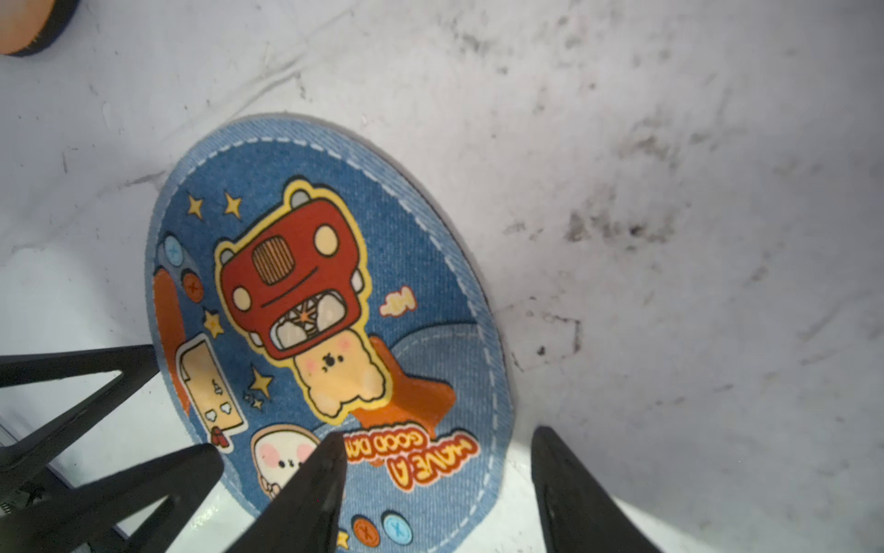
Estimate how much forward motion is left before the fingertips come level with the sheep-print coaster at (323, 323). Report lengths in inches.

1.2 inches

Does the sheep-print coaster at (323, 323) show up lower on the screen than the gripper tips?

no

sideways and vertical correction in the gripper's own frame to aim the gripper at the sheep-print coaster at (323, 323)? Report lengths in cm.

4.2 centimeters left, 2.1 centimeters up

